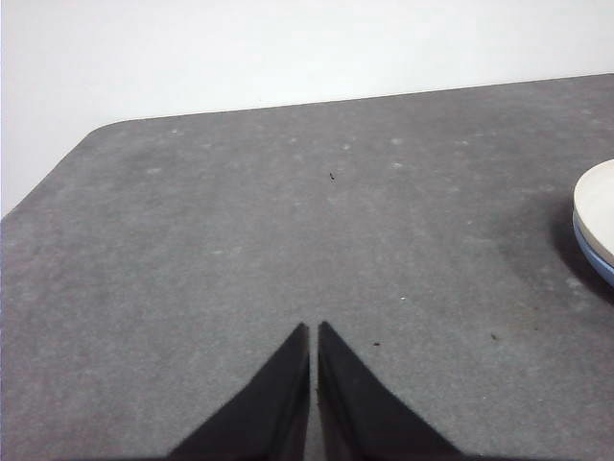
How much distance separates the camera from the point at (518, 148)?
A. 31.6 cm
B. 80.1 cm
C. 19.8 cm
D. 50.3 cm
D. 50.3 cm

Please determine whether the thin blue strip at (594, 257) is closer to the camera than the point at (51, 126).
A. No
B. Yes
B. Yes

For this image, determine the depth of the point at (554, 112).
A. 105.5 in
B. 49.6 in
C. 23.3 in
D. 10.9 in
C. 23.3 in

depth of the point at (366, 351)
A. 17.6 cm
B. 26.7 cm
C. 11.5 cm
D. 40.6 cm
B. 26.7 cm

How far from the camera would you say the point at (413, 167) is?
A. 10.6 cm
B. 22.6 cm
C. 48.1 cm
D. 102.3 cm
C. 48.1 cm

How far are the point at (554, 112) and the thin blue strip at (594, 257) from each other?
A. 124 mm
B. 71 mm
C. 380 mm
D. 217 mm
C. 380 mm

